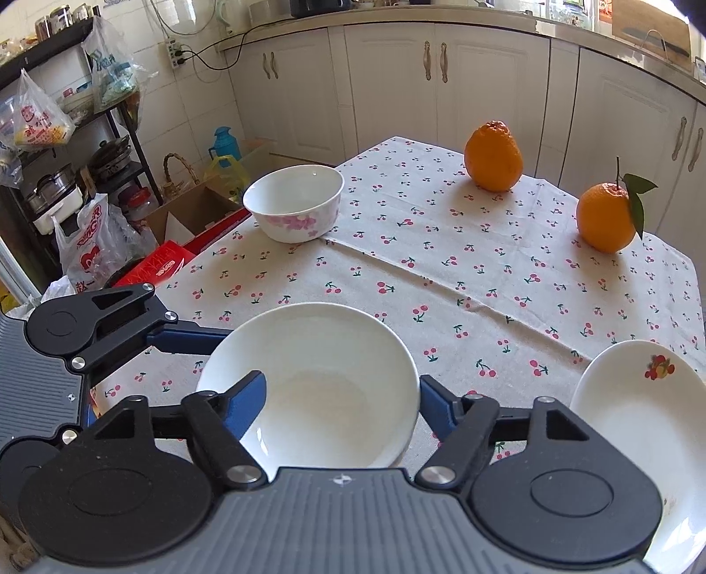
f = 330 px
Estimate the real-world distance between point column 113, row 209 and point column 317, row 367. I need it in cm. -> ~114.5 cm.
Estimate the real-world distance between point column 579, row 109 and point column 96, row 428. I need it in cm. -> ~111.0 cm.
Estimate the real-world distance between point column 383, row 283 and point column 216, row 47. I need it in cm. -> ~181.2 cm.
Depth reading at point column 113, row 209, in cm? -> ~91.8 cm.
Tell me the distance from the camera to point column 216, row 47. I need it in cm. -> ~126.9 cm.
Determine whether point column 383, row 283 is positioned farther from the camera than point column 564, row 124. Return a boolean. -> False
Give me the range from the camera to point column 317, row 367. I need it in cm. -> ~17.6 cm.
